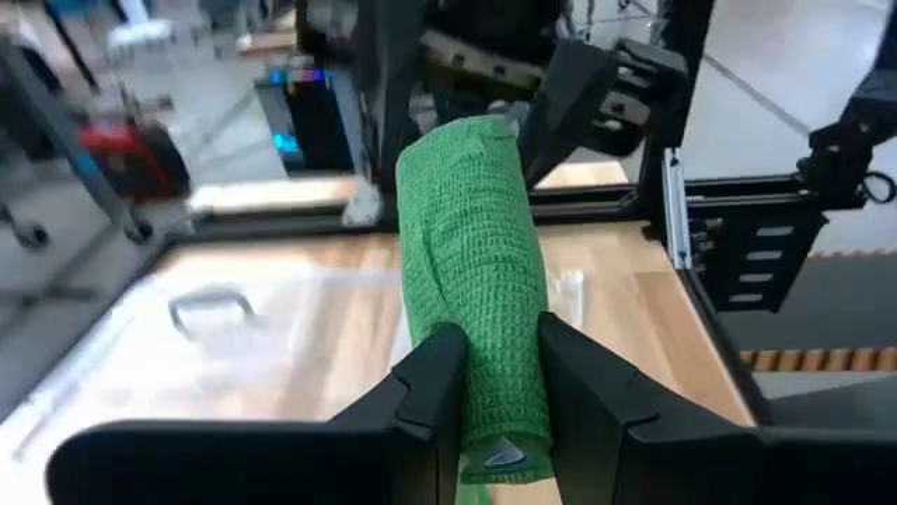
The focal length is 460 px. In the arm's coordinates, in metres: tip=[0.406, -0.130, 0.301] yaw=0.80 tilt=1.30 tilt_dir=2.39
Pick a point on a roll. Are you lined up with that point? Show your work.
Roll: at (470, 239)
Going straight down, the gripper lands at: (493, 335)
Offset right in the picture ≈ -0.003 m
Offset up in the picture ≈ 0.019 m
Picture right, in the arm's axes = (cos(yaw), sin(yaw)) = (cos(0.80), sin(0.80)) = (0.697, 0.717)
Picture up, in the arm's axes = (-sin(yaw), cos(yaw)) = (-0.717, 0.697)
Move = offset right · picture right + offset up · picture up = -0.003 · (0.697, 0.717) + 0.019 · (-0.717, 0.697) = (-0.016, 0.011) m
New position = tip + move = (0.406, -0.130) + (-0.016, 0.011) = (0.390, -0.119) m
Length of the move = √((-0.016)² + 0.011²) = 0.019 m
Lined up (within 0.02 m)? 0.019 < 0.02, so yes
